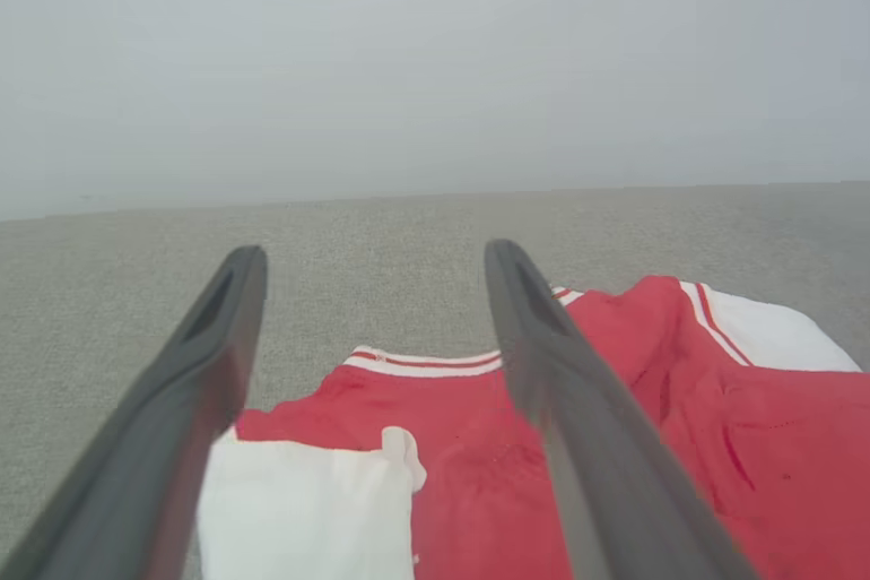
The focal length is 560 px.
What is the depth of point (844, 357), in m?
0.303
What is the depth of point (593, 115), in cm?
63.4
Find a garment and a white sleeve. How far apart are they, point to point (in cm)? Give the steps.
Garment: at (845, 477), depth ≈ 20.6 cm
White sleeve: at (771, 336), depth ≈ 31.2 cm
Gap in the image plane ≈ 5.2 cm
Depth gap = 31.2 − 20.6 = 10.6 cm
Straight-line distance = √(gap in the image plane² + depth gap²) = √(5.2² + 10.6²) = 11.8 cm
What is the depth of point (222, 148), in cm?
60.4
